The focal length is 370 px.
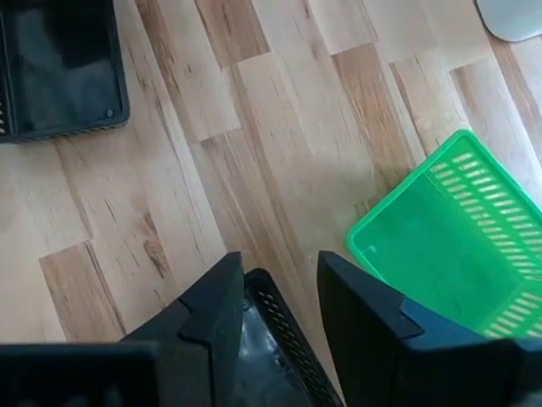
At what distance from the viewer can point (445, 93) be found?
1.034ft

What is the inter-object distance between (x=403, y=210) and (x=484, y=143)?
93 millimetres

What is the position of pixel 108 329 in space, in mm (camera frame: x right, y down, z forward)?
(-121, 94, 266)

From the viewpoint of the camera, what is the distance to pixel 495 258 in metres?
0.307

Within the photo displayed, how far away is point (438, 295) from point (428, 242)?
43 millimetres

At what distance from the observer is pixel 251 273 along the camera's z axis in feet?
0.762

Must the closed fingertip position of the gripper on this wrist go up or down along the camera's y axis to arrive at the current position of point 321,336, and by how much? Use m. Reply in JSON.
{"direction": "down", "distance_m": 0.084}

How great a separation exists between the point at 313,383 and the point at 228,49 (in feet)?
0.867

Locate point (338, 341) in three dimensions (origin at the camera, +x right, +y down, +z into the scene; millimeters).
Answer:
(16, 33, 89)

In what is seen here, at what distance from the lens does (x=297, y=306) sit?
0.940ft

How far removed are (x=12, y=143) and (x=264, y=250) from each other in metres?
0.197

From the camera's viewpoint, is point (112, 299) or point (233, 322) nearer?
point (233, 322)

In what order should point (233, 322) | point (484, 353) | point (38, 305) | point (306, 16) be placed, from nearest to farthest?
point (484, 353) < point (233, 322) < point (38, 305) < point (306, 16)

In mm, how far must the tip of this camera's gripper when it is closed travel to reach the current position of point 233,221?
178

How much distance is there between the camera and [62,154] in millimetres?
269

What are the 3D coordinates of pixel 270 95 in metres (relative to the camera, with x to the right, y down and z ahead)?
(-0.001, -0.086, 0.295)

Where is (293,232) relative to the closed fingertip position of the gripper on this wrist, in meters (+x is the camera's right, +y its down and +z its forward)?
(0.013, 0.004, 0.181)

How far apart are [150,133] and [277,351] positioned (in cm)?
19.1

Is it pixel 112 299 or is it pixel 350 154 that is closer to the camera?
pixel 112 299

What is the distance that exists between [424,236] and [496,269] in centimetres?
6.6

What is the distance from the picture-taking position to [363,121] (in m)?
0.304

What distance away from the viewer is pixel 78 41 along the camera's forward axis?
0.275m

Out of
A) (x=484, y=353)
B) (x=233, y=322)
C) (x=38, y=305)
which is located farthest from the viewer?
(x=38, y=305)

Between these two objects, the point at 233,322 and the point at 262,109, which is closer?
the point at 233,322

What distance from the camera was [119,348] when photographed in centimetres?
3.4

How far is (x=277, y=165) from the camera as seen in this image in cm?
29.2

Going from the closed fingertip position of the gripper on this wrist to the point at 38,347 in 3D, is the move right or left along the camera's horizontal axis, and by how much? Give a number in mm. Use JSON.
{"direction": "left", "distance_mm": 27}
